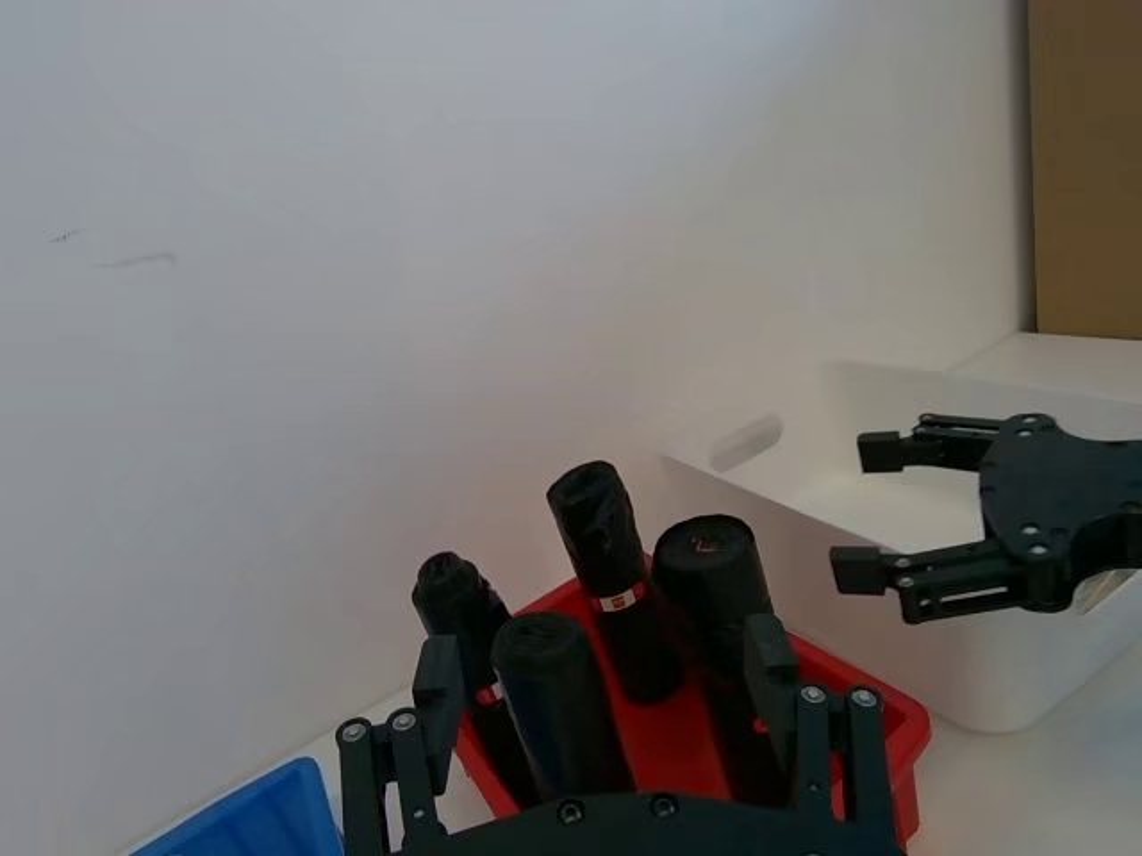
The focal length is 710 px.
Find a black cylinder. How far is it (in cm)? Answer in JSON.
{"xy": [589, 500], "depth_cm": 39.6}
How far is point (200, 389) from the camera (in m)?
0.442
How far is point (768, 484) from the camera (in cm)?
61.7
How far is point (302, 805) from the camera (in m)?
0.393
